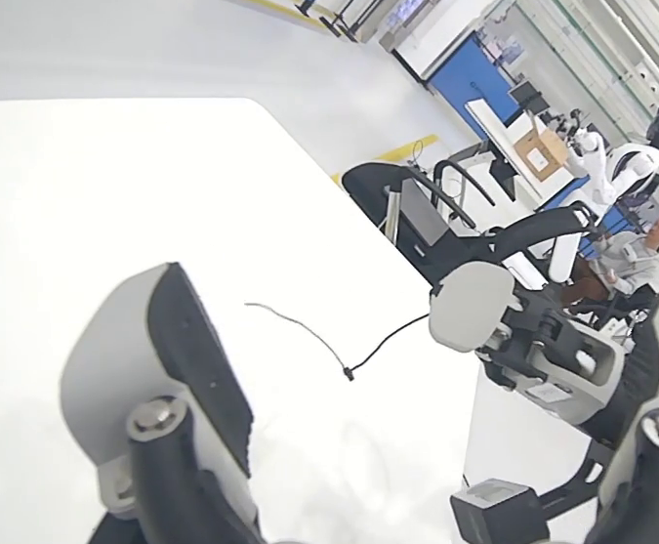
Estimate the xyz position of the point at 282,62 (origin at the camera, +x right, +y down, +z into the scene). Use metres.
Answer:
(-0.297, -1.354, 3.098)

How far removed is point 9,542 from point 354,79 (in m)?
4.168

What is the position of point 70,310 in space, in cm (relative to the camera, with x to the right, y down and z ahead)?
(-18.8, 2.8, 37.7)

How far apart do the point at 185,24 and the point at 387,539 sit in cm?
263.9

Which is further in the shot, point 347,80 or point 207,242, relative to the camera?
point 347,80

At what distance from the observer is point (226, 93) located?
231.3 cm

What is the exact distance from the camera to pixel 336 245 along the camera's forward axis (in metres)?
0.704

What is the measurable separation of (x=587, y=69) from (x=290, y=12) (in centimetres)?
386.2

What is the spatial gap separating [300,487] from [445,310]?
22.1 cm

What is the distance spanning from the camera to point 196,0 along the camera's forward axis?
275.9cm

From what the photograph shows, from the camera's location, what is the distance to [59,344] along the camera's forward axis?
354 mm

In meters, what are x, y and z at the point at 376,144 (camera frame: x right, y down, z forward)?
(0.334, -0.908, 3.309)

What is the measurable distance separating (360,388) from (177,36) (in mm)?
2312

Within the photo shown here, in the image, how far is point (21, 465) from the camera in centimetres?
29.2

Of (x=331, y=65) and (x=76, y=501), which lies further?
(x=331, y=65)

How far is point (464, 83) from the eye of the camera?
582.0 cm

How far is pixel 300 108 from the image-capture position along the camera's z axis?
278.2 centimetres

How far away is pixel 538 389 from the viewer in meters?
0.262

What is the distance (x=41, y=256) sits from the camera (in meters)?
0.389

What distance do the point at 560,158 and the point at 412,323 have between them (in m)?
2.204

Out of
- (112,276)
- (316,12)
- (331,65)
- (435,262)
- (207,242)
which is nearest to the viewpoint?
(112,276)

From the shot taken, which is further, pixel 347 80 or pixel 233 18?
pixel 347 80

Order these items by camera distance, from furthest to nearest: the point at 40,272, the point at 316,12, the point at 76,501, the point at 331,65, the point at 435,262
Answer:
the point at 316,12 > the point at 331,65 > the point at 435,262 > the point at 40,272 > the point at 76,501
